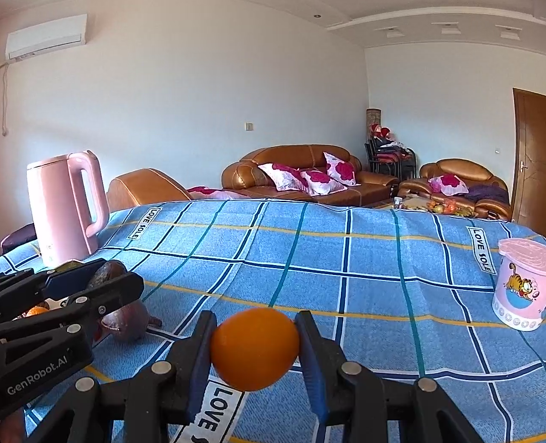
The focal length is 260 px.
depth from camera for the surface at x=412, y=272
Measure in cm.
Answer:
31.4 centimetres
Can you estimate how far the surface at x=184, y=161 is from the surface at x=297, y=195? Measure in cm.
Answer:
115.2 centimetres
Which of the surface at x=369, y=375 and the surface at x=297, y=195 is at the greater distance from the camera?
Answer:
the surface at x=297, y=195
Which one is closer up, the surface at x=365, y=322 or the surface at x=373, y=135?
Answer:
the surface at x=365, y=322
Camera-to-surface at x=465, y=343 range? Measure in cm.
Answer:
18.7 centimetres
